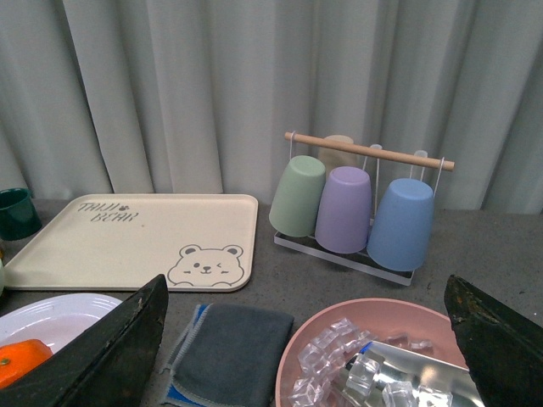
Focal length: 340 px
the depth at the cup rack at (380, 154)? Reply in plain English.
Approximately 501 millimeters.
Is the orange at (20, 360) set back farther from the camera than the point at (473, 133)?
No.
Estimate, in the real 3D scene, the distance from the plate at (52, 309) to the orange at (20, 360). Reply in plain English.
They're about 103 millimeters apart.
